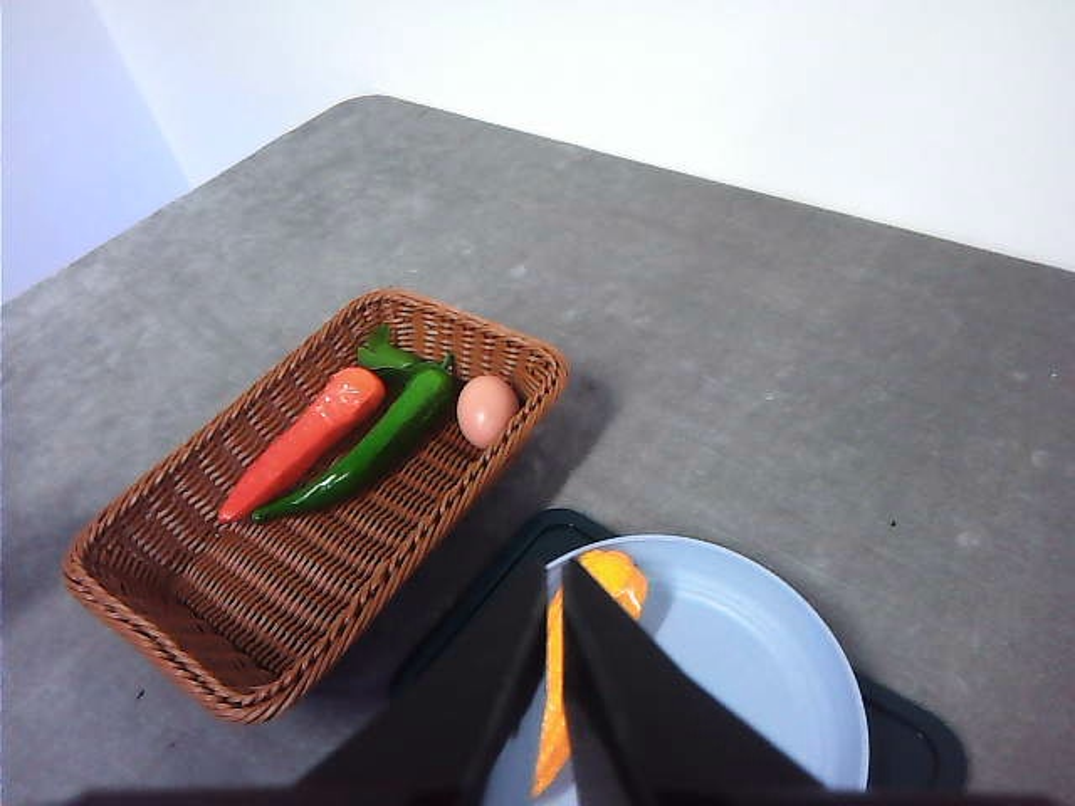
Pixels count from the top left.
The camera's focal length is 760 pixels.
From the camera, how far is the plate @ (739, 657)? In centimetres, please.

40.9

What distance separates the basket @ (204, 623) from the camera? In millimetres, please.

460

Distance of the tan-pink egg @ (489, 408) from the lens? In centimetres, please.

50.4

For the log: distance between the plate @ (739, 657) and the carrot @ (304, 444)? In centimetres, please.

31.0

